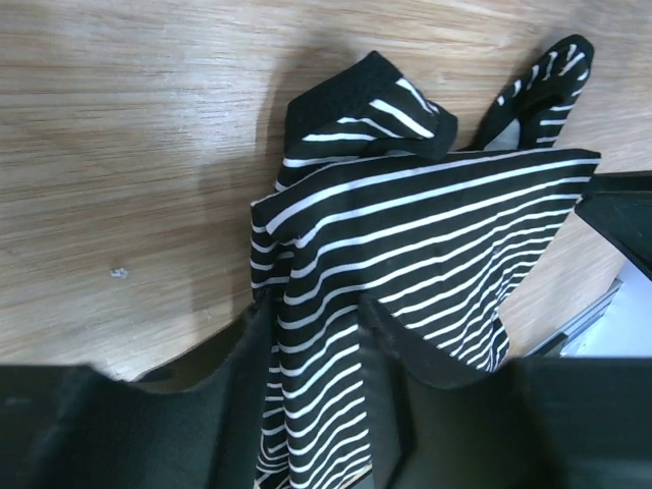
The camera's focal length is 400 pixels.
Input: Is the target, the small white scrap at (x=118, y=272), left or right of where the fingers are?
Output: left
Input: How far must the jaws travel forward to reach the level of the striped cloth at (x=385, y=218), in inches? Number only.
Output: 0.6
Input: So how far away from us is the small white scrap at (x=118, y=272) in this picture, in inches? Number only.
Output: 4.7
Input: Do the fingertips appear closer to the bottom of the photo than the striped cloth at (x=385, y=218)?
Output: yes
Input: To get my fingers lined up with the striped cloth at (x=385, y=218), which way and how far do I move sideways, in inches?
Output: 0.9 to the right
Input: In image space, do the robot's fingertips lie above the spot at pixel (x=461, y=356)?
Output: yes
